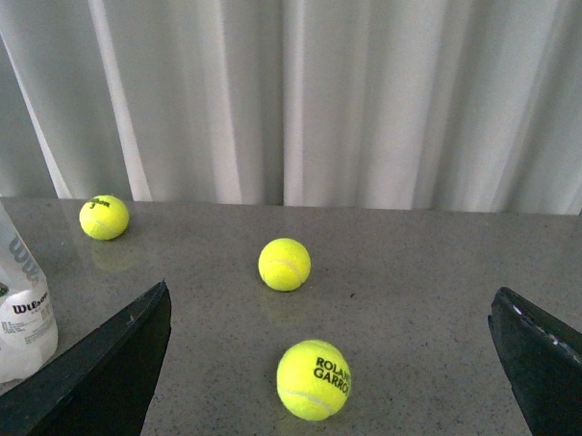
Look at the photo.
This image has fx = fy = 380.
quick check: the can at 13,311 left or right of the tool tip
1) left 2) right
1) left
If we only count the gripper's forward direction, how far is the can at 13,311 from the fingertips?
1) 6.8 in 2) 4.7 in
1) 6.8 in
